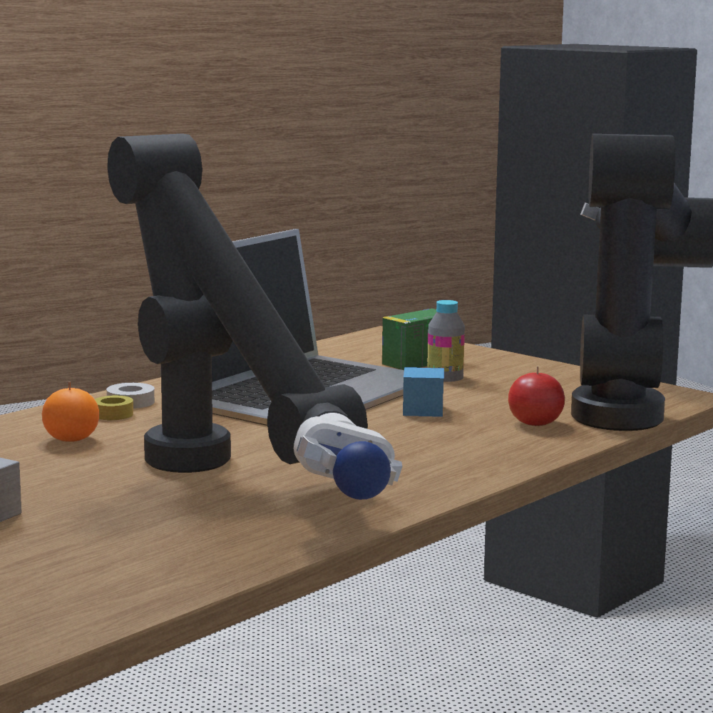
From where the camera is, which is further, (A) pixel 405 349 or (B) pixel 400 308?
(B) pixel 400 308

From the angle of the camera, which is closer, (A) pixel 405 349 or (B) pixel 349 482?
(B) pixel 349 482

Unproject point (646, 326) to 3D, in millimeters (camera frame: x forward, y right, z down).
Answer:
(1897, 368, -38)

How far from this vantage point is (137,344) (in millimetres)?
5173

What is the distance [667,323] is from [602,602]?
0.64 meters

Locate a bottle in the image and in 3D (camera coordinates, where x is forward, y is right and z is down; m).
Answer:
[446, 341], at (2.114, 0.128, -0.022)

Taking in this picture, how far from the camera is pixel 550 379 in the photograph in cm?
189.6

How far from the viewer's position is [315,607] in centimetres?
336.4

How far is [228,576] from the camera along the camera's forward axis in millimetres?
1411

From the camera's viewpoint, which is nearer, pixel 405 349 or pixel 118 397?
pixel 118 397

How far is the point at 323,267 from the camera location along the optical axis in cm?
548.3

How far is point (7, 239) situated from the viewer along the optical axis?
4863 mm

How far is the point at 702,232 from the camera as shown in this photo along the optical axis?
192.6 centimetres

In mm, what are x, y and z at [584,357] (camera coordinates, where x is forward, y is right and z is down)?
(1891, 288, 1)

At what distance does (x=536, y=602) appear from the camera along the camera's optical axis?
11.157 feet

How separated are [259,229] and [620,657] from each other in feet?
8.55

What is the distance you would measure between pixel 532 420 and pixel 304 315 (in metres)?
0.46

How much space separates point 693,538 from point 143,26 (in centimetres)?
247.9
